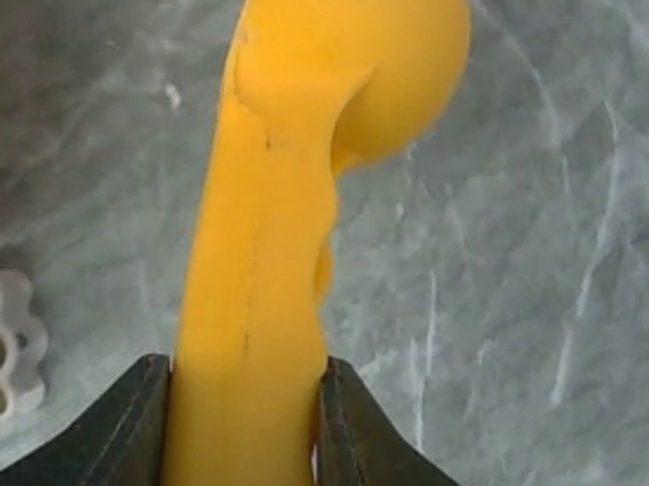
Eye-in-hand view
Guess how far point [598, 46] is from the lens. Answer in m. Roughly 0.298 m.
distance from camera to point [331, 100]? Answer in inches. I'd estimate 6.4 in.
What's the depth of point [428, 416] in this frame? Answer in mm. Around 299 mm.
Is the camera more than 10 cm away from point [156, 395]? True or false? true
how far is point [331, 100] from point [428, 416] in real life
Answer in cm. roughly 16.2 cm
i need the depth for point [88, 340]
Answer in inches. Around 11.6 in.
